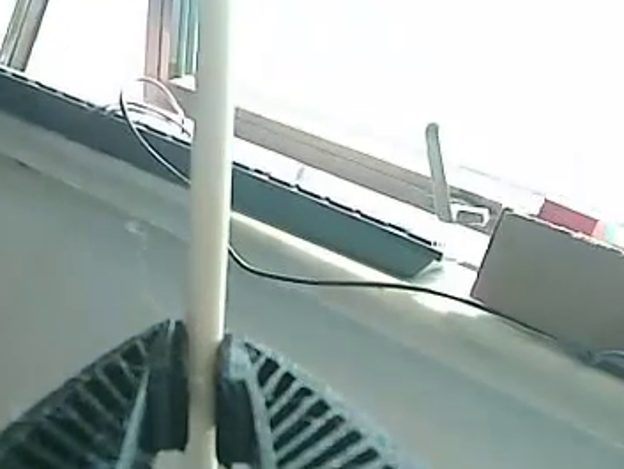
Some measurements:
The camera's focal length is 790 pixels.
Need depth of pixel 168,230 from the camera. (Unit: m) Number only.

0.482

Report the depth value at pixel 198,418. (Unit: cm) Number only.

12.7

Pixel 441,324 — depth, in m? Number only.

0.413

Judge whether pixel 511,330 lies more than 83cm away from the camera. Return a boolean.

False

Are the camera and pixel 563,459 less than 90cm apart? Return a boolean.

True

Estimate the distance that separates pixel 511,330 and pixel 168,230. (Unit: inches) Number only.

8.1

